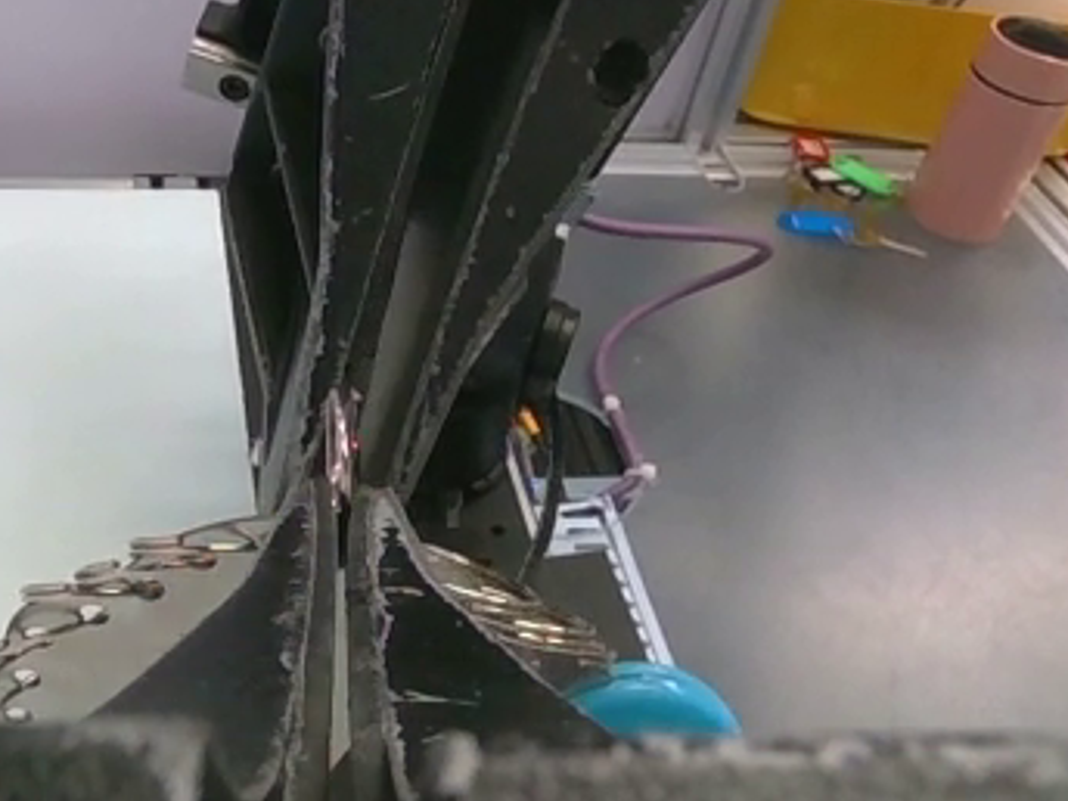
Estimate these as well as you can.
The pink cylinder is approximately 0.062 meters in width.
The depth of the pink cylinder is 0.720 meters.
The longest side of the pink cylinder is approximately 0.145 meters.
